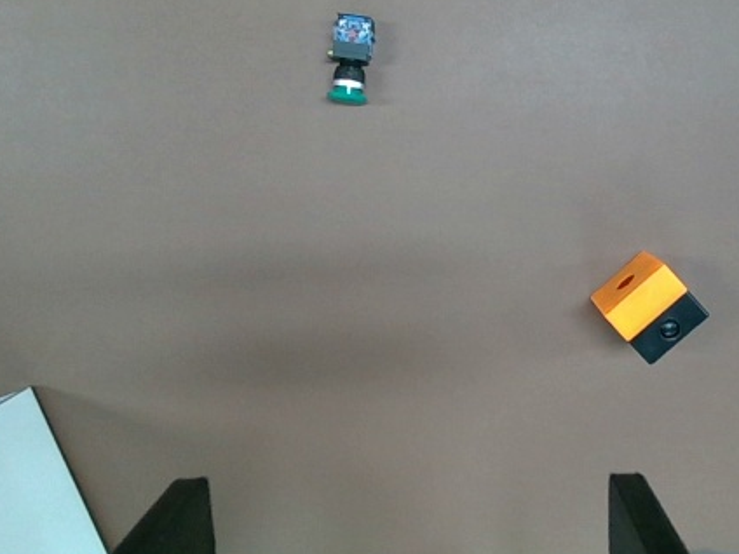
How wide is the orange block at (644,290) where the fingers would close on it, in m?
0.070 m
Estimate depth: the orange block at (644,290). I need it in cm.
60.8 cm
